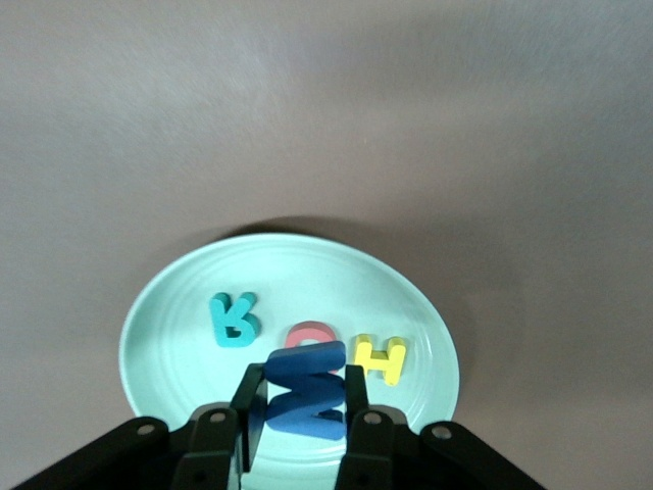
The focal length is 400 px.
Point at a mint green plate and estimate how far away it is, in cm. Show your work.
Pixel: (304, 278)
Opposite edges: (123, 330), (448, 333)
Size in the image = sqrt((448 - 123)**2 + (333 - 330)**2) = 325 px
Actual size ~ 18.3 cm
Depth = focal length * actual size / size in the image = 400 * 18.3 / 325 = 22.5 cm
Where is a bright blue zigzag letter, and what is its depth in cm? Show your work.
Pixel: (304, 412)
Opposite edges: (305, 346), (305, 434)
Size in the image = 434 - 346 = 88 px
Actual size ~ 3.3 cm
Depth = focal length * actual size / size in the image = 400 * 3.3 / 88 = 15.0 cm
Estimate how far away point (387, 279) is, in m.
0.21
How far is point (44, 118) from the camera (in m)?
0.20
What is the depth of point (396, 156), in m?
0.21
